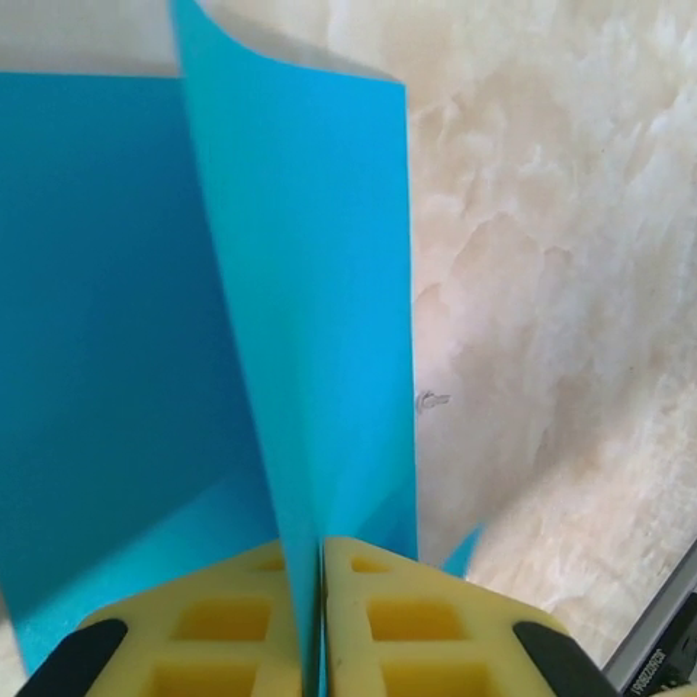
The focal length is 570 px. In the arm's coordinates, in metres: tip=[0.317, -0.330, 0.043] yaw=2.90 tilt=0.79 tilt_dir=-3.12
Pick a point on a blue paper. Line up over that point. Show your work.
Blue paper: at (301, 145)
Where the gripper would land: (227, 502)
Error right in the picture ≈ 0.019 m
Error up in the picture ≈ 0.068 m
Picture right, in the arm's axes = (cos(yaw), sin(yaw)) = (cos(2.90), sin(2.90)) = (-0.971, 0.239)
Picture up, in the arm's axes = (-sin(yaw), cos(yaw)) = (-0.239, -0.971)
Move = error right × picture right + error up × picture up = 0.019 × (-0.971, 0.239) + 0.068 × (-0.239, -0.971) = (-0.035, -0.061) m
Target = tip + move = (0.317, -0.330) + (-0.035, -0.061) = (0.282, -0.391) m
Distance to move = √((-0.035)² + (-0.061)²) = 0.070 m
Lined up to begin with (within 0.02 m)? 0.070 ≥ 0.02, so no
